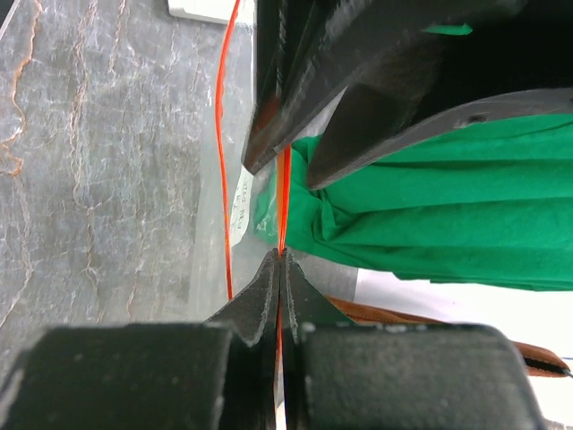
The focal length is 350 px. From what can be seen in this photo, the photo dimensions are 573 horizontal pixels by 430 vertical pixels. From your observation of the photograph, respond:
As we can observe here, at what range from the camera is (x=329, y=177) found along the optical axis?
0.528ft

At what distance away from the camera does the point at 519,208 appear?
0.391 metres

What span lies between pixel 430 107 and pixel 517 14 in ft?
0.112

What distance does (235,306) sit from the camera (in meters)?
0.091

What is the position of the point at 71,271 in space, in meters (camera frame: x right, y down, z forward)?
(-0.180, 0.047, 0.292)

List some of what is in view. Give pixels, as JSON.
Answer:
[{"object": "zipper", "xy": [283, 193]}]

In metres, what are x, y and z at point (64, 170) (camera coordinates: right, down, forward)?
(-0.181, -0.037, 0.286)

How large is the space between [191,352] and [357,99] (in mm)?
142

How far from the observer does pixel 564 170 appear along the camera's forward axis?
329 millimetres

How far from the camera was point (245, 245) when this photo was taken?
47.3cm

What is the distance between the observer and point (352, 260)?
585 millimetres

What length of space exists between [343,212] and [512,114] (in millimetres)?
452

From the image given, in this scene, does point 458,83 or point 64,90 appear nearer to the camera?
point 458,83

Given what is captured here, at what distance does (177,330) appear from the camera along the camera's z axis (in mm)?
34

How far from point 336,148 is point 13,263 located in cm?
25.6

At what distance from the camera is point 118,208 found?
32.5cm

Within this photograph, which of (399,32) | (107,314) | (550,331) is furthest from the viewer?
(550,331)

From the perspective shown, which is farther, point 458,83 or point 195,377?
point 458,83
